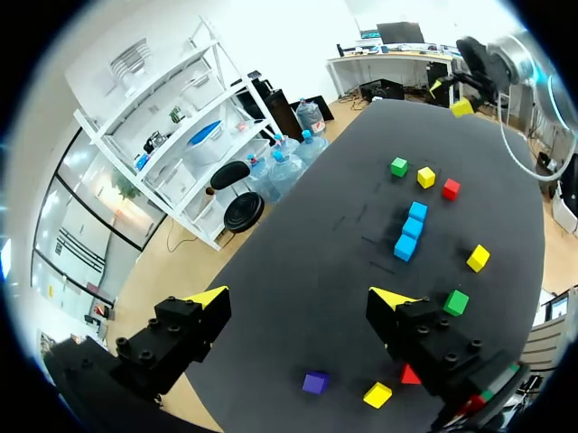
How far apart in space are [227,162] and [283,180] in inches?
26.74

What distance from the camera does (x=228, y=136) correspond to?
131.0cm

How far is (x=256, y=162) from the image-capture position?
1393mm

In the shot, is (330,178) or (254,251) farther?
(330,178)

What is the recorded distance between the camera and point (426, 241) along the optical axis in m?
0.29

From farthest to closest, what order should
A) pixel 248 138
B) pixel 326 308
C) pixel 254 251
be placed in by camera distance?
1. pixel 248 138
2. pixel 254 251
3. pixel 326 308

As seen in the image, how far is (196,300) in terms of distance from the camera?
81 mm

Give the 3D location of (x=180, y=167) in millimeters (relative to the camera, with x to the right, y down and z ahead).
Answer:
(-849, -384, 1142)

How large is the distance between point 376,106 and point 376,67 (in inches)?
97.03

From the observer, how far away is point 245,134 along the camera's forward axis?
1.43 m

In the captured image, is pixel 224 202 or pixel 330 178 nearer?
pixel 330 178

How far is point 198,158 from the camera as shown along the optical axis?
4.372 feet

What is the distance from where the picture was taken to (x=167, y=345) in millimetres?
45

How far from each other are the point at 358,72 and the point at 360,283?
3275 millimetres

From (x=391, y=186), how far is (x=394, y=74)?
285.6 cm

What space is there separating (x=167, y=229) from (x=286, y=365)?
9.448 ft

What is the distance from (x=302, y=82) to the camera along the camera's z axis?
6.505 feet

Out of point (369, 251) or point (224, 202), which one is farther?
point (224, 202)

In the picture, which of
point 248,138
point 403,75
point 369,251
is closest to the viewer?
point 369,251

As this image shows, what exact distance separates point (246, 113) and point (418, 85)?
8.033 feet

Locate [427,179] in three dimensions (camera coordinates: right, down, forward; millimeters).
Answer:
(274, -86, 328)

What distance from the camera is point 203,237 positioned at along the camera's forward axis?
147.7cm

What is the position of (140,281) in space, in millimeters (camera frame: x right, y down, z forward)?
(-2316, 903, 1967)
